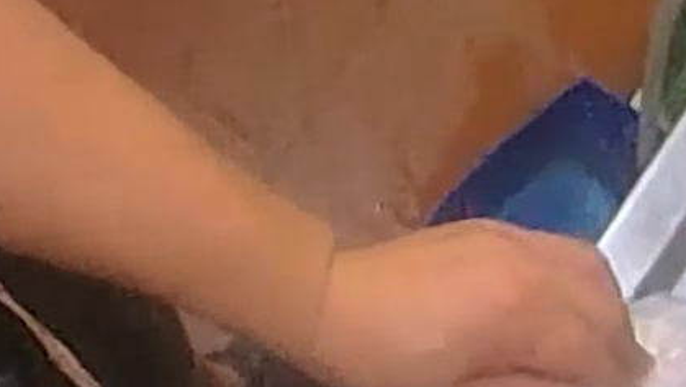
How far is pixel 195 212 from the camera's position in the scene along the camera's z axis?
0.433 meters

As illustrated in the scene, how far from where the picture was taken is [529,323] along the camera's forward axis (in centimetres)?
44.4

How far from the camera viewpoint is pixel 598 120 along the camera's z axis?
3.888 ft

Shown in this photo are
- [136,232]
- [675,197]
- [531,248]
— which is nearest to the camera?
[136,232]

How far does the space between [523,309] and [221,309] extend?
0.111 meters

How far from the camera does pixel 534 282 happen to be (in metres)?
0.454

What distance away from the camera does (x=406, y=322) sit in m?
0.445

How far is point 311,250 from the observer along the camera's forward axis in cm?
45.4

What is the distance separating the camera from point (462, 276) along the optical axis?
17.80 inches

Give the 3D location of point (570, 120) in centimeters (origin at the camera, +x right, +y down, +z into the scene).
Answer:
(22.6, -7.3, 119.6)

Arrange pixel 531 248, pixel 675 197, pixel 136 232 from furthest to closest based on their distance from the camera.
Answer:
pixel 675 197 → pixel 531 248 → pixel 136 232

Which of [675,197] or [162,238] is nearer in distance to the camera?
[162,238]

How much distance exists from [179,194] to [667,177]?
0.280m

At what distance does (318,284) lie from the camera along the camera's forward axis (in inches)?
17.80

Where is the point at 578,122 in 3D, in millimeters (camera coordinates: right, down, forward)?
(233, -71, 1192)

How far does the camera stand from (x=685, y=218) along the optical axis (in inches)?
23.78

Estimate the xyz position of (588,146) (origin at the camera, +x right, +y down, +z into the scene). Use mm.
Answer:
(241, -46, 1179)

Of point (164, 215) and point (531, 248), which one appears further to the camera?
point (531, 248)

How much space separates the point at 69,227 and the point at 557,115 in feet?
2.787

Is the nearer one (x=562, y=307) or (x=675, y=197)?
(x=562, y=307)

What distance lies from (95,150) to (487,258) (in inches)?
5.91

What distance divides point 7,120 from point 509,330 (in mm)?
189
